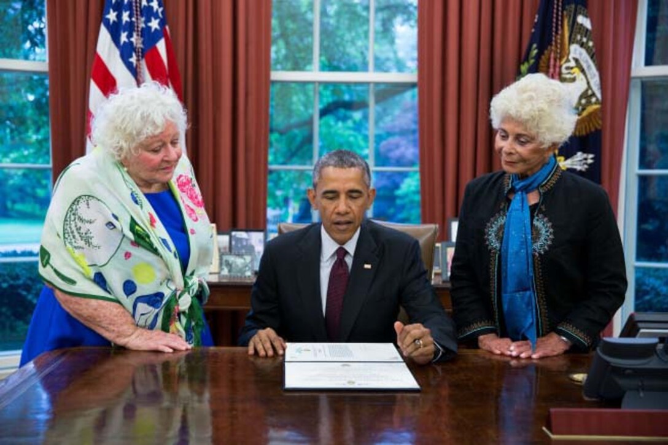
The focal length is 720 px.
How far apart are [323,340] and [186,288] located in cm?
44

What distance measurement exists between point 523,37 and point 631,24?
62 centimetres

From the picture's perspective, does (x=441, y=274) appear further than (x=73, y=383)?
Yes

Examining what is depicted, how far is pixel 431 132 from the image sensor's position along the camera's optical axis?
4227 mm

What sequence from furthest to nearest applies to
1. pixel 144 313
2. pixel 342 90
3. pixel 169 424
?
pixel 342 90 → pixel 144 313 → pixel 169 424

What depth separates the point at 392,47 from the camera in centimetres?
454

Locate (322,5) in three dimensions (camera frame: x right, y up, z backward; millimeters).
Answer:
(-72, 1365, -4516)

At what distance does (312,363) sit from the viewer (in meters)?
1.78

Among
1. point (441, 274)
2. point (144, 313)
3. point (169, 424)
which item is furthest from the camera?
point (441, 274)

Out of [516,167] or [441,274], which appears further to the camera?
[441,274]

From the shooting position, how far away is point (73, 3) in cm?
402

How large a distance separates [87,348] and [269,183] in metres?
2.70

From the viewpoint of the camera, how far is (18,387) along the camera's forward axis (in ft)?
5.27

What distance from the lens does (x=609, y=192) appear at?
4.20 m

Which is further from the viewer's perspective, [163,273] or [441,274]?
[441,274]

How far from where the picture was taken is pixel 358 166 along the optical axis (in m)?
2.21

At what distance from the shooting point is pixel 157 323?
6.86ft

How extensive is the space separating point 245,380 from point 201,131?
107 inches

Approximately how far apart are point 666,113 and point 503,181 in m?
2.74

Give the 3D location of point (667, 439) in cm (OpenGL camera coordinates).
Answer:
(62, -40, -133)

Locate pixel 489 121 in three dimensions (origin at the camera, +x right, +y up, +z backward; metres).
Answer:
(0.91, 0.59, -4.19)

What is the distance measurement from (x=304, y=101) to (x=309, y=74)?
18cm

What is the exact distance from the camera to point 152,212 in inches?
83.0
